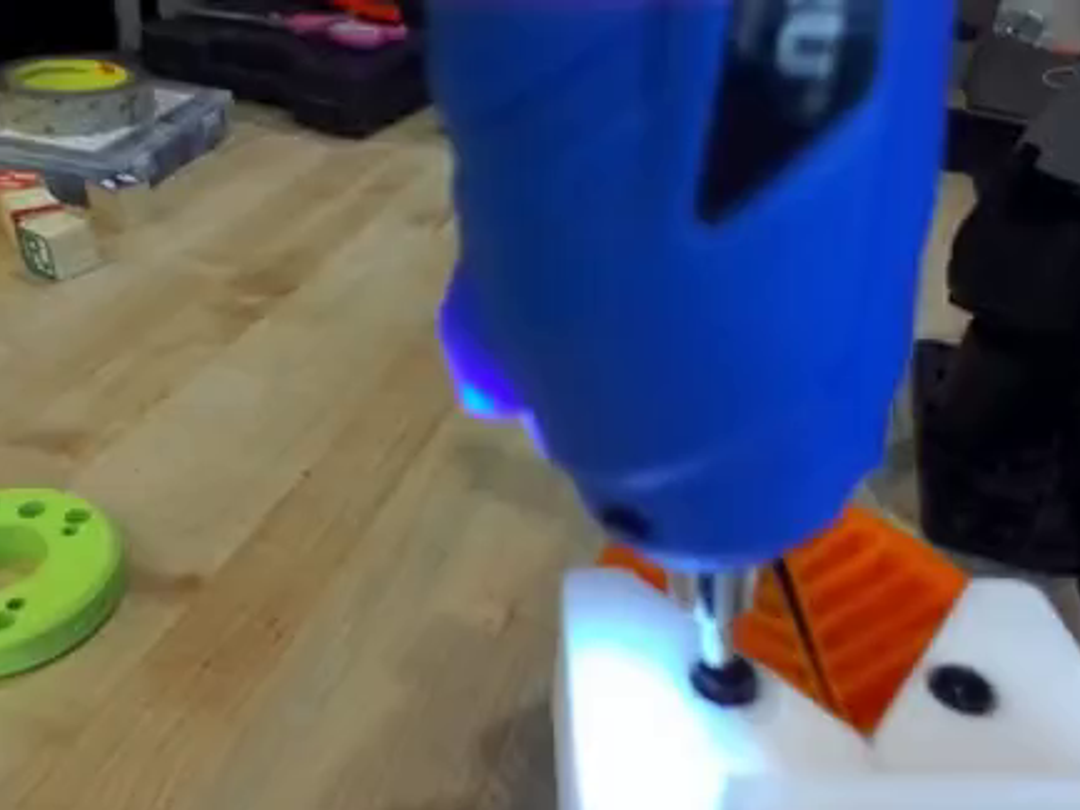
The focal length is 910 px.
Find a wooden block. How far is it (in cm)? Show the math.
Position in the image: (61, 250)
Edges: (20, 254), (93, 236)
Span in pixels = sqrt((93 - 20)^2 + (254 - 236)^2) = 75 px
Physical span: about 4.4 cm
Distance from the camera = focal length * physical span / span in pixels = 910 * 4.4 / 75 = 53.4 cm
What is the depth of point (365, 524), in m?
0.405
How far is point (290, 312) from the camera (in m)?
0.548
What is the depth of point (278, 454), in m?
0.440
